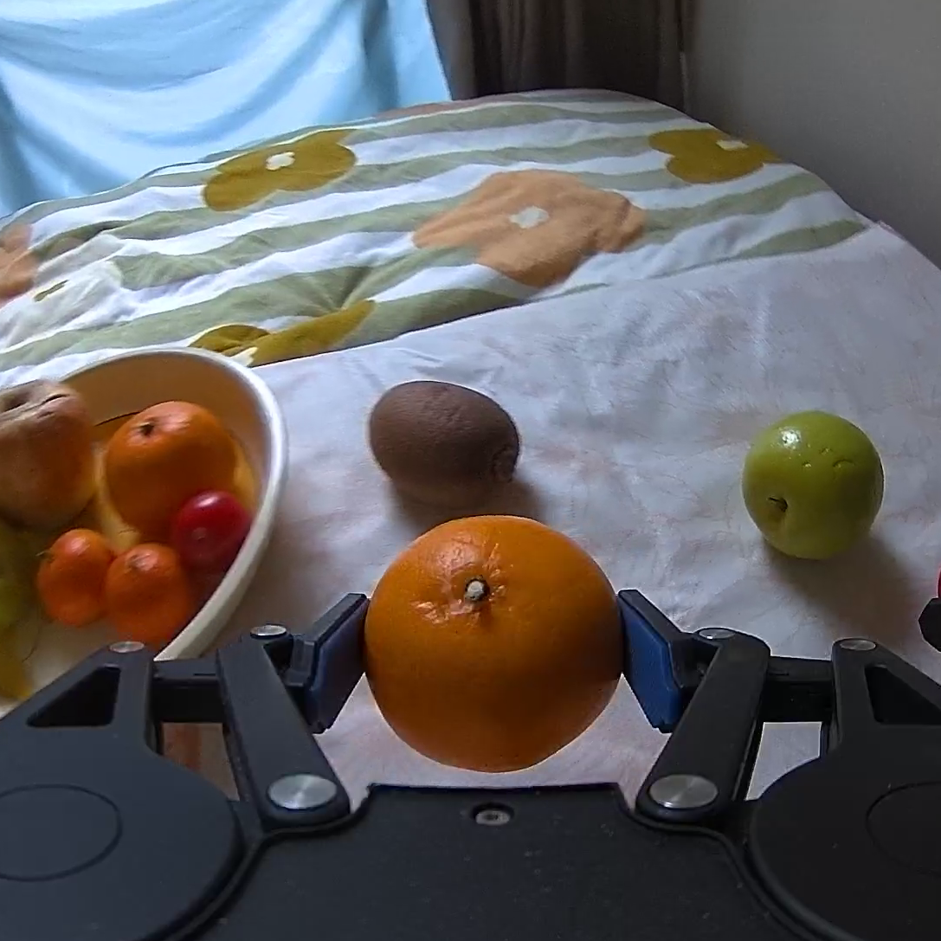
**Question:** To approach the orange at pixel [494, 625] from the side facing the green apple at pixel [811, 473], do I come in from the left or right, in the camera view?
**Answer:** right

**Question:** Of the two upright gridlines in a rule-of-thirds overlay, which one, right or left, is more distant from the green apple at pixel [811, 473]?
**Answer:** left

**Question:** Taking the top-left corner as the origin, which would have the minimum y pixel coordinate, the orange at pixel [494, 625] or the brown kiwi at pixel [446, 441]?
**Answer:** the brown kiwi

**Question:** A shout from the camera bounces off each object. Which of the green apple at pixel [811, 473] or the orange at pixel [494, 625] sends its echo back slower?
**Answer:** the green apple

